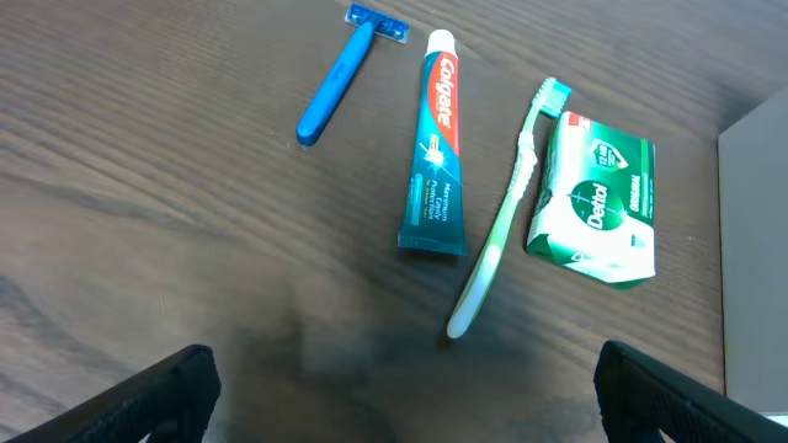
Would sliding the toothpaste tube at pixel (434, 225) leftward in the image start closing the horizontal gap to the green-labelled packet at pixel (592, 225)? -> no
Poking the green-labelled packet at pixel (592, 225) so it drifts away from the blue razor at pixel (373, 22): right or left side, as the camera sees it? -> left
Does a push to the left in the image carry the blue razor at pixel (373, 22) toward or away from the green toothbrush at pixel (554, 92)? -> away from
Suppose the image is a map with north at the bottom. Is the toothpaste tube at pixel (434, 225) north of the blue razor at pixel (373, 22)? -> yes
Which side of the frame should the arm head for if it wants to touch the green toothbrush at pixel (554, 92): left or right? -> right
